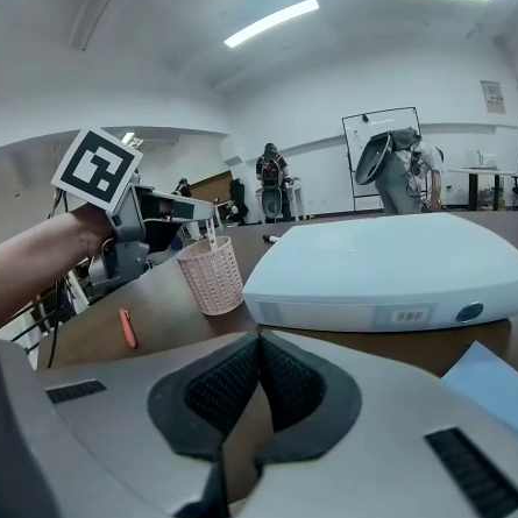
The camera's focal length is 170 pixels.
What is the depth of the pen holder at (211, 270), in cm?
24.4
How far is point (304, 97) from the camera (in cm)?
250.6
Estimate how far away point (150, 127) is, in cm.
202.8
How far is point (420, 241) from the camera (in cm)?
17.4
